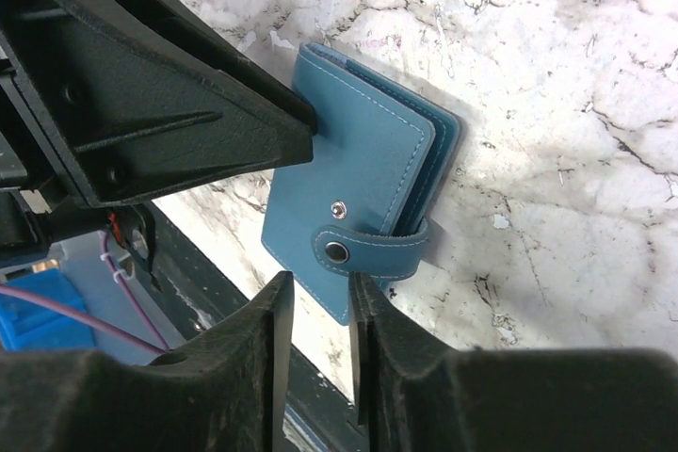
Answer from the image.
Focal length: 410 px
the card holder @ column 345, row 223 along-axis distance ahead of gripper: 1.2 in
